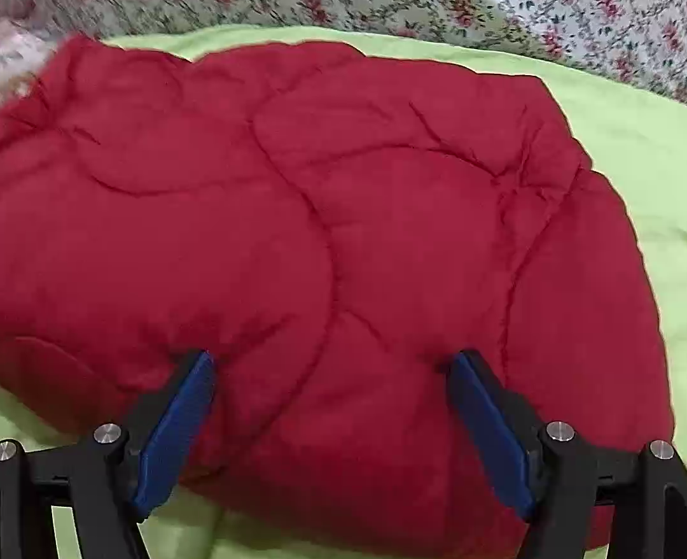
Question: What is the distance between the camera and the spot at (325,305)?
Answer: approx. 12.8 centimeters

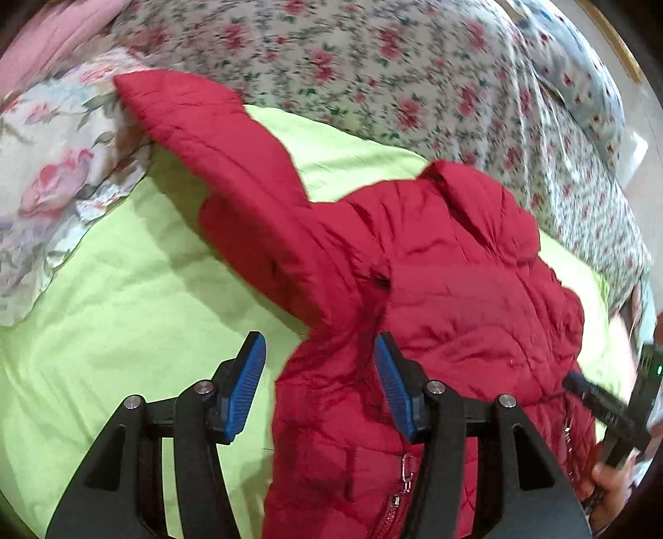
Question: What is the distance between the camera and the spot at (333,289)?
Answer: approx. 13.9 centimeters

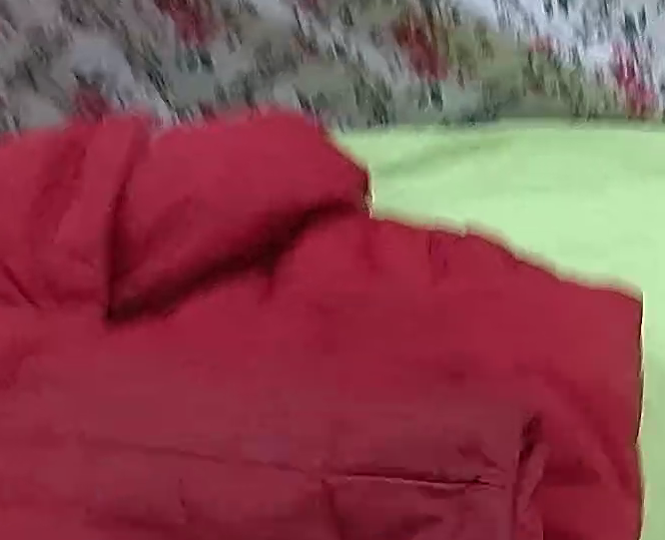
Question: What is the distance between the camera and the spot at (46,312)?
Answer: approx. 25.0 centimeters

